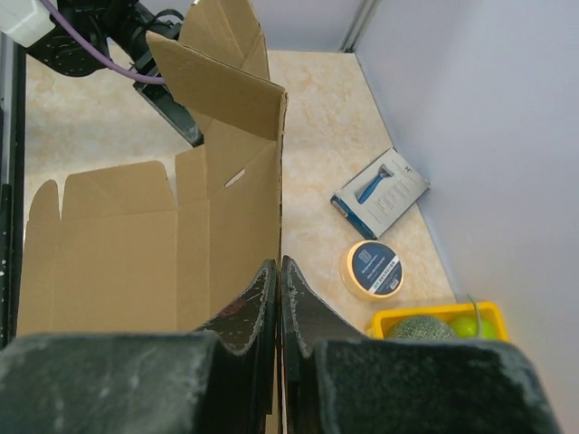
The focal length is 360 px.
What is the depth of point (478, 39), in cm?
58.2
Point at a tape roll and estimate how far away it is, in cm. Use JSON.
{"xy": [373, 268], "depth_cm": 60.8}
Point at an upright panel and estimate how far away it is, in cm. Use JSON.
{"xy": [109, 244], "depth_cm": 45.9}
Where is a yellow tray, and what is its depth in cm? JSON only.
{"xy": [436, 313], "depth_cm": 58.1}
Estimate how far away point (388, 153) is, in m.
0.733
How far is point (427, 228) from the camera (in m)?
0.725
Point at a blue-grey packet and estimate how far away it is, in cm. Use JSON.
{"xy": [380, 193], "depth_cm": 68.4}
